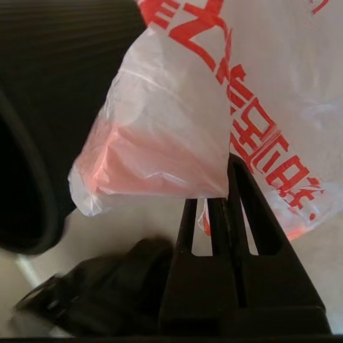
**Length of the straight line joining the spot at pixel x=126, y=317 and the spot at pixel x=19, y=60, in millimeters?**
about 419 mm

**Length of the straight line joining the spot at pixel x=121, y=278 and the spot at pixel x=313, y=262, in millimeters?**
about 333 mm

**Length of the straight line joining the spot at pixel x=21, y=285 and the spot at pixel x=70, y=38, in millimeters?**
about 1190 mm

